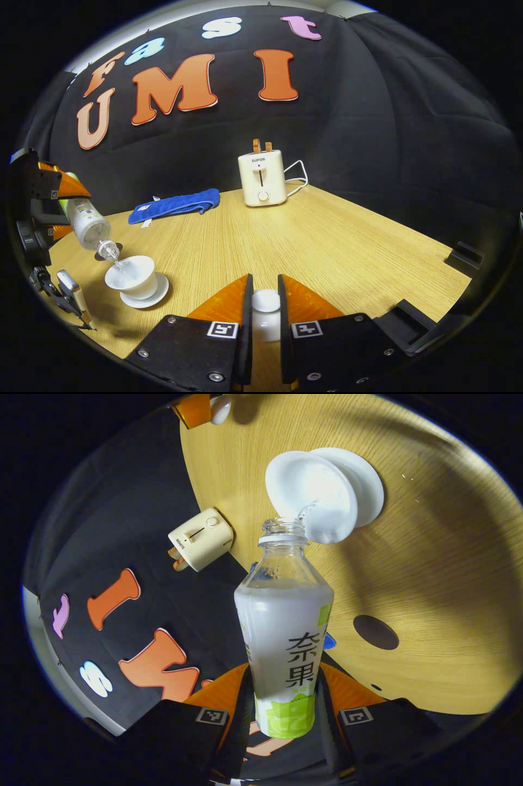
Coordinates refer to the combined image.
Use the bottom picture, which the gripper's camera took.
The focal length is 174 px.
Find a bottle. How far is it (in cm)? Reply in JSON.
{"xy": [283, 628], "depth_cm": 8.2}
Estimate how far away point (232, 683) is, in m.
0.10
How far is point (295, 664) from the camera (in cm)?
8.9
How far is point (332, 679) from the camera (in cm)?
10.5
